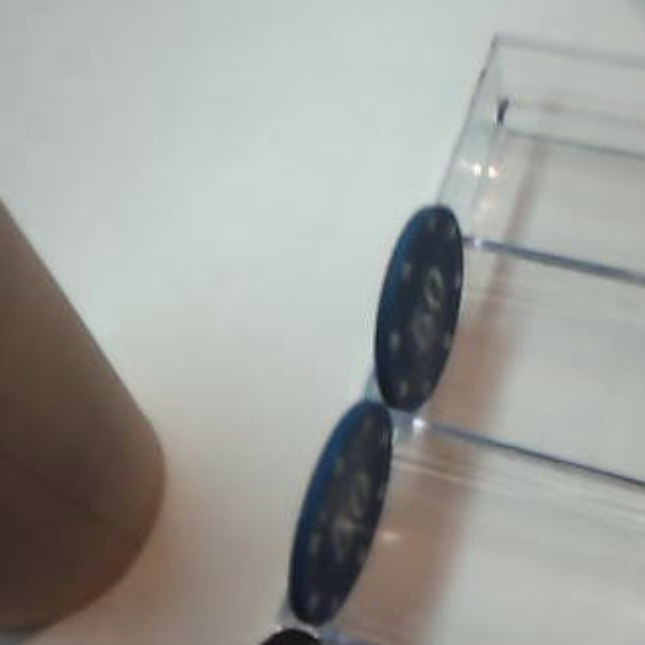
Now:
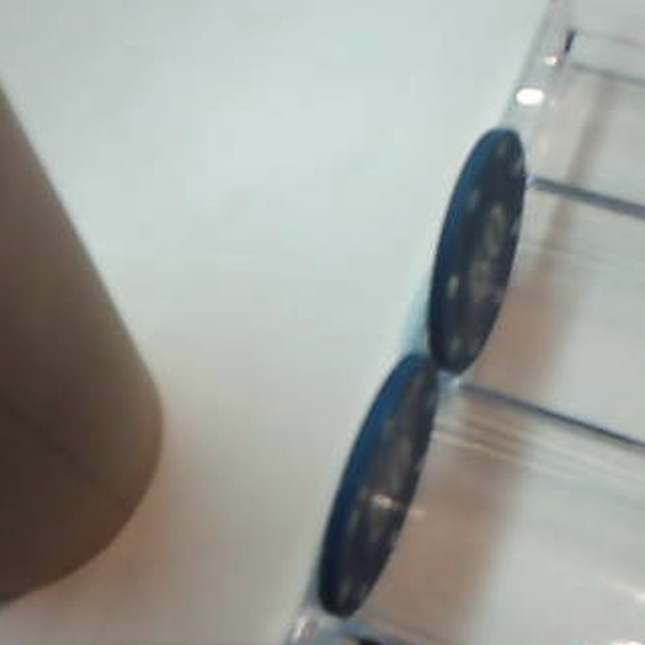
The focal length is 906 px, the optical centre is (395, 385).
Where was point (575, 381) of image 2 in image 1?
[518, 410]
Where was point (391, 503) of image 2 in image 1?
[355, 527]
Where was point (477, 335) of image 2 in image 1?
[428, 377]
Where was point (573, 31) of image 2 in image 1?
[506, 101]
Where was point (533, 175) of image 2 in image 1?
[475, 231]
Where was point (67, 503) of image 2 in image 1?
[84, 542]
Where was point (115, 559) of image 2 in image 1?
[129, 587]
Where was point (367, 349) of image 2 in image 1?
[337, 393]
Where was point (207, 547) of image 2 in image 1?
[207, 573]
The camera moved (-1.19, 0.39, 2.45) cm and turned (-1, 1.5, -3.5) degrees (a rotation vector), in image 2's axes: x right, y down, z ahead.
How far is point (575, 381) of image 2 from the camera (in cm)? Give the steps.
Match in image 1: (518, 410)
Lens distortion: small
Without the rotation = (518, 410) rotated by (1, -1.5, 3.5) degrees = (493, 401)
Shift in x = 493 - 575 = -82 px
Pixels from centre = 493 - 395 = 98 px
Depth = (focal length × move right - pixels from centre × move ahead) / shift = (906 × (-1.19) - 98 × 2.45) / (-82) = (-1078.14 - 240.1) / (-82) = -1318.24 / (-82) = 16.1 cm
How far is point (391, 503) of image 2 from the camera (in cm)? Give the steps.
Match in image 1: (355, 527)
Lens distortion: small
Without the rotation = (355, 527) rotated by (1, -1.5, 3.5) degrees = (323, 508)
Shift in x = 323 - 391 = -68 px
Pixels from centre = 323 - 395 = -72 px
Depth = (focal length × move right - pixels from centre × move ahead) / shift = (906 × (-1.19) - (-72) × 2.45) / (-68) = (-1078.14 - (-176.4)) / (-68) = -901.74 / (-68) = 13.3 cm
